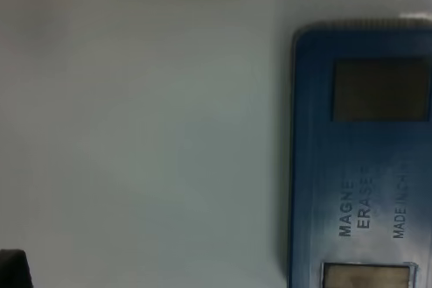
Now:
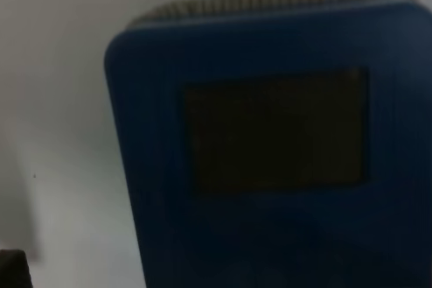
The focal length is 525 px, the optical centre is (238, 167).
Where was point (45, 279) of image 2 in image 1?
[204, 187]
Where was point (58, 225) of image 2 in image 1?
[219, 152]
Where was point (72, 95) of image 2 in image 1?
[245, 70]
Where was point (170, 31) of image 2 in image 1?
[334, 32]
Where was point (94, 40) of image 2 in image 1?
[265, 38]
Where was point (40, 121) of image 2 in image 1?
[223, 84]
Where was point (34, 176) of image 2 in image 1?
[211, 119]
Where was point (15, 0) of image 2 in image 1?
[223, 10]
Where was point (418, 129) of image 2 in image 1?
out of view
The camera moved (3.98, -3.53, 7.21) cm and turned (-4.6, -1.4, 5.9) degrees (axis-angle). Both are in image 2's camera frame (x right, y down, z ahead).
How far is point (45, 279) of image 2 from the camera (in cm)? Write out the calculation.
Match in image 1: (204, 187)
Lens distortion: small
With the camera's turn undone = (204, 187) rotated by (4.6, 1.4, -5.9) degrees = (217, 148)
Parallax in x = 217 - 45 = 172 px
Pixels from centre = 217 - 238 = -21 px
Depth = (focal length * move right - pixels from centre * move ahead) / parallax = (525 * 3.98 - (-21) * 7.21) / 172 = (2089.5 - (-151.41)) / 172 = 2240.91 / 172 = 13.0 cm
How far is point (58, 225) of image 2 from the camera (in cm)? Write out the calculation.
Match in image 1: (219, 152)
Lens distortion: small
With the camera's turn undone = (219, 152) rotated by (4.6, 1.4, -5.9) degrees = (228, 111)
Parallax in x = 228 - 58 = 170 px
Pixels from centre = 228 - 238 = -10 px
Depth = (focal length * move right - pixels from centre * move ahead) / parallax = (525 * 3.98 - (-10) * 7.21) / 170 = (2089.5 - (-72.1)) / 170 = 2161.6 / 170 = 12.7 cm
